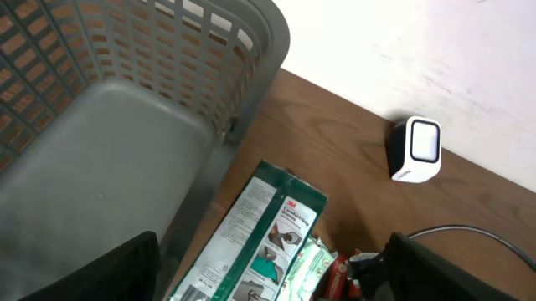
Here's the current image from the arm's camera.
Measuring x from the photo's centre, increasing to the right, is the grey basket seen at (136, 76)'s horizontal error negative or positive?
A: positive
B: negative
B
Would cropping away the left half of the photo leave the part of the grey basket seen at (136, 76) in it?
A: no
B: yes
A
